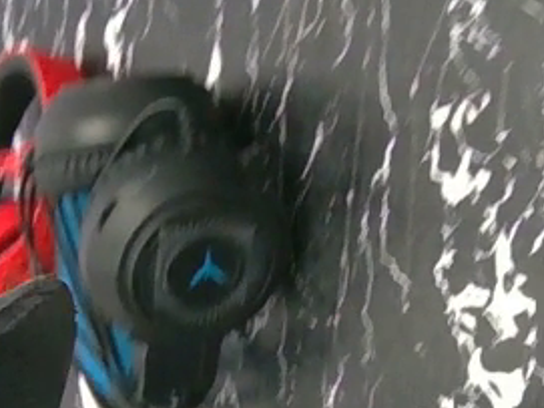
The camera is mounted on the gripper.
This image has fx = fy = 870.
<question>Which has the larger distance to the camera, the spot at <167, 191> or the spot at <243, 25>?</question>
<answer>The spot at <243, 25></answer>
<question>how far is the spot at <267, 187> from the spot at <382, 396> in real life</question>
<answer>11.0 cm</answer>
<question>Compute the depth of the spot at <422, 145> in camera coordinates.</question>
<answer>36.5 cm</answer>
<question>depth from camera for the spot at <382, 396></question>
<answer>39.1 cm</answer>
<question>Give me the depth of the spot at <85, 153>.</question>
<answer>41.8 cm</answer>
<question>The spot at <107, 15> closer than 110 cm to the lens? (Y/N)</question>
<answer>Y</answer>
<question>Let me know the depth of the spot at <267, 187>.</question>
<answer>41.3 cm</answer>
